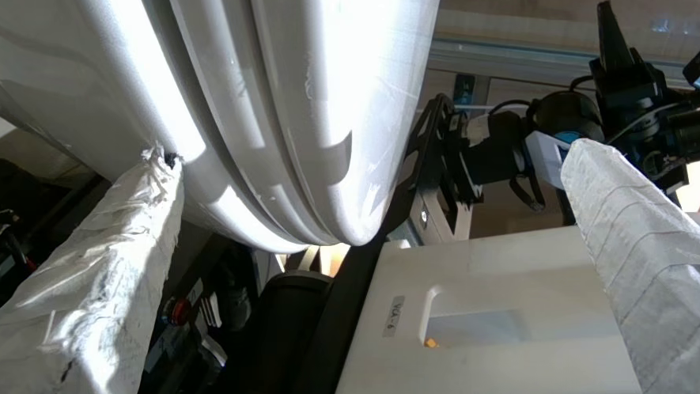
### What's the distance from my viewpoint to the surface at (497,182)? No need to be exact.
67 centimeters

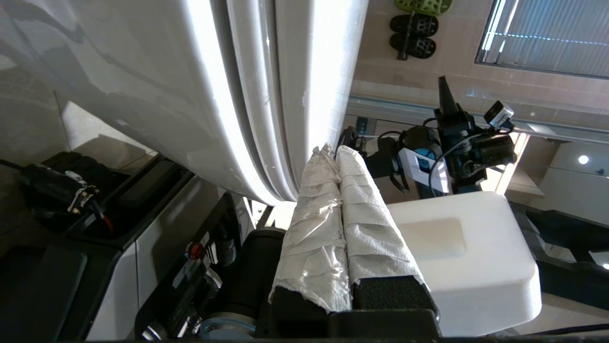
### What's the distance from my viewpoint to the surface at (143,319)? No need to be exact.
40 centimeters

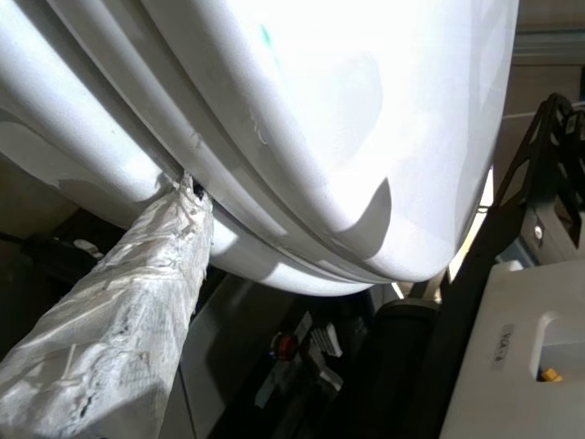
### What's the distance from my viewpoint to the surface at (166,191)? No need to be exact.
12 centimeters

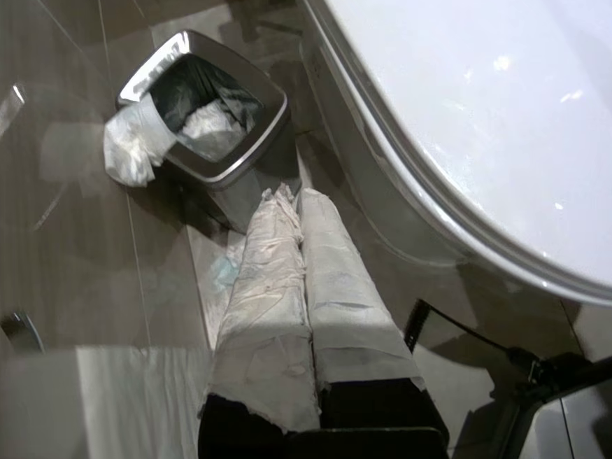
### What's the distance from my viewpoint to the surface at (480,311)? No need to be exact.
79 centimeters

